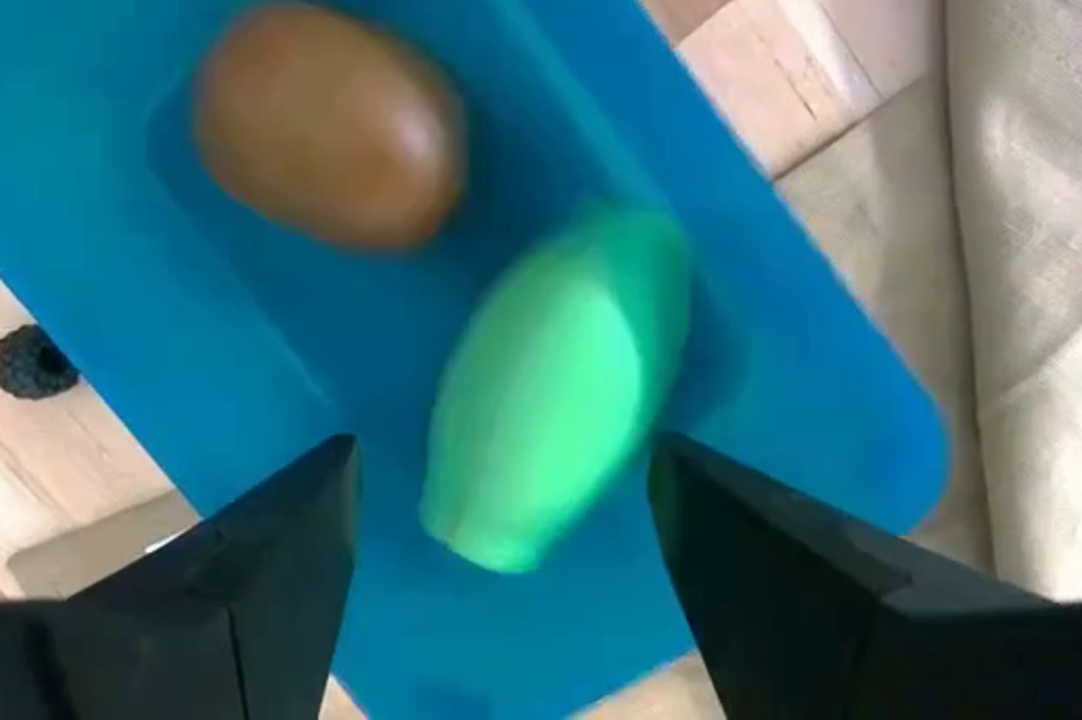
The brown round toy fruit: how wide?
A: 6.0 cm B: 27.1 cm C: 12.7 cm D: 2.8 cm
Answer: A
Which one is deeper in the image, the teal-blue plastic tupperware or the brown round toy fruit?
A: the brown round toy fruit B: the teal-blue plastic tupperware
Answer: B
